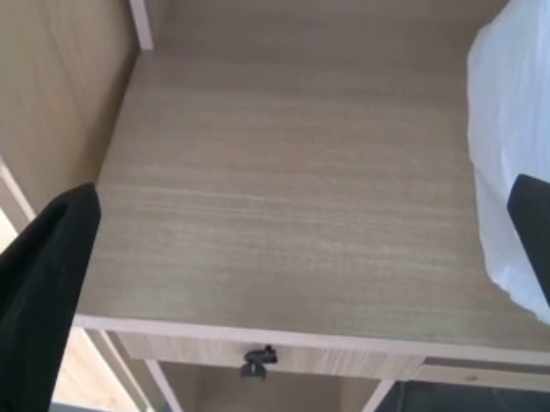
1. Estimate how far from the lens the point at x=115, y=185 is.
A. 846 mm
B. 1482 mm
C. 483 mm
C
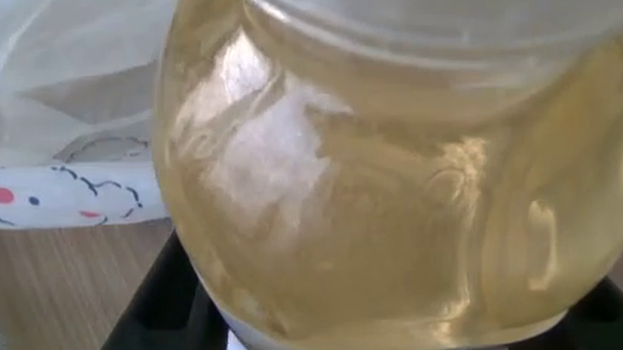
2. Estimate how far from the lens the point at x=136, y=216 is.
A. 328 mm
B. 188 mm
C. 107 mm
A
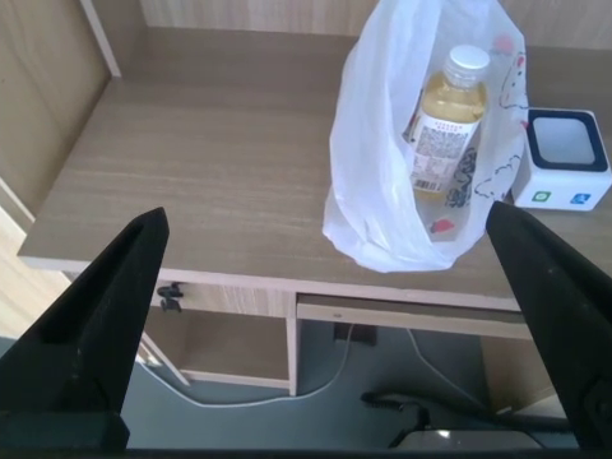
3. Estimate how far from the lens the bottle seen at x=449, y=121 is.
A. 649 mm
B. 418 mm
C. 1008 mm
B
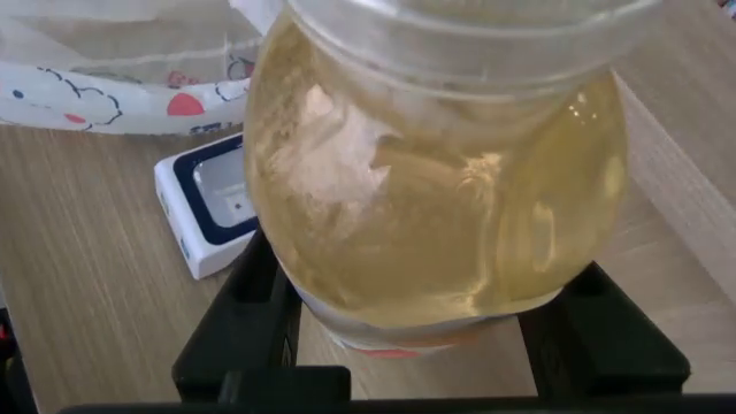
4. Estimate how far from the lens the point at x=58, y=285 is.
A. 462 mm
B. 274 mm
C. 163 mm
B
